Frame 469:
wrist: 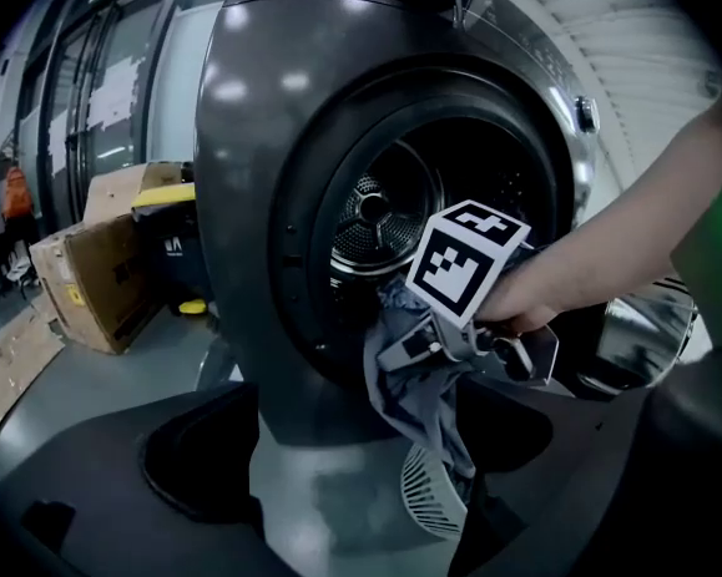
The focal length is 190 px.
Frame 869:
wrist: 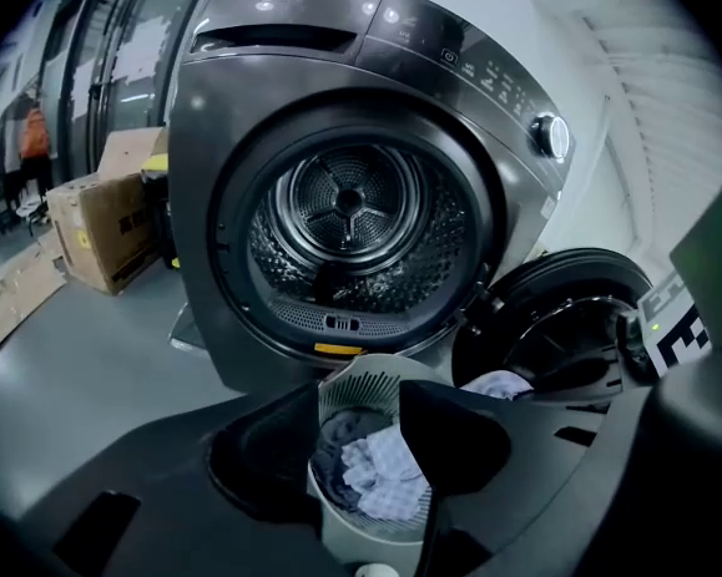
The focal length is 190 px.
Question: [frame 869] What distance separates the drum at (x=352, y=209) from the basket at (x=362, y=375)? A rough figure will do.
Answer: 55 centimeters

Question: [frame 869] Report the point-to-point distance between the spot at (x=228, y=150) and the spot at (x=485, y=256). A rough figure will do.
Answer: 39 centimeters

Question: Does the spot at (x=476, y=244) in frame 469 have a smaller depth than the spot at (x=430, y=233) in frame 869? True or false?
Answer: true

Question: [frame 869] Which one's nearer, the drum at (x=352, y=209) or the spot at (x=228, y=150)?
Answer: the spot at (x=228, y=150)

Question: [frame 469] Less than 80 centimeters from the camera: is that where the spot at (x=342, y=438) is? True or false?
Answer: true

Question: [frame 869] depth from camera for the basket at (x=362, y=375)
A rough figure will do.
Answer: 41 centimeters

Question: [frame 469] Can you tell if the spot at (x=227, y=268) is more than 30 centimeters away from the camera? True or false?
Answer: false

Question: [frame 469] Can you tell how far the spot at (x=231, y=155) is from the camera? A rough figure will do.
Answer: 11 centimeters

